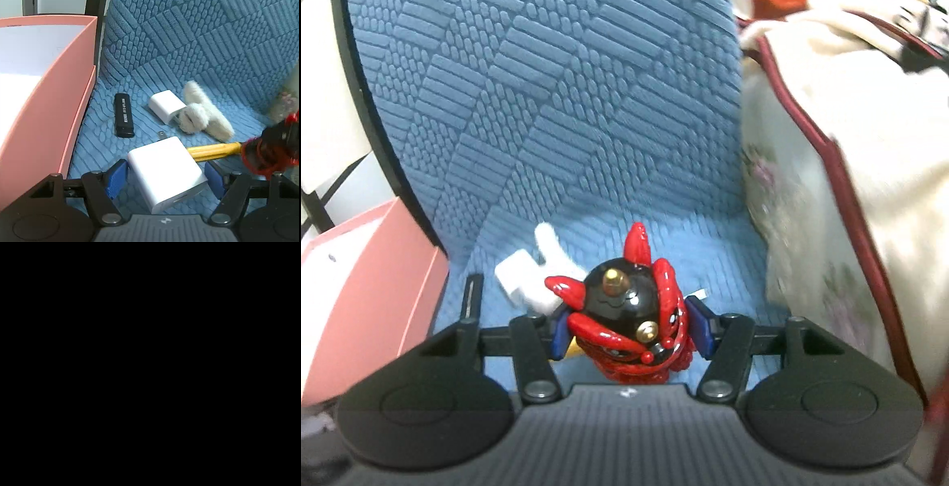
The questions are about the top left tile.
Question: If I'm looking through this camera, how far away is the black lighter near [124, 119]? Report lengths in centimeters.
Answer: It's roughly 25.8 centimeters from the lens.

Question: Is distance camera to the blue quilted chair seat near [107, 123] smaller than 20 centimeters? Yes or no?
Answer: no

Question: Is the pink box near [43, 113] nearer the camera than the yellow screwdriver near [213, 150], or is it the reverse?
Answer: The pink box is closest.

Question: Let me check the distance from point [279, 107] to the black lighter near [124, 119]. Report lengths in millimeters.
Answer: Around 320 millimeters.

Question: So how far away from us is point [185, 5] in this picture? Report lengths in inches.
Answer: I'd say 8.6 inches.

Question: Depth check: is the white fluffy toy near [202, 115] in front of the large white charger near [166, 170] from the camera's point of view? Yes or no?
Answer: no

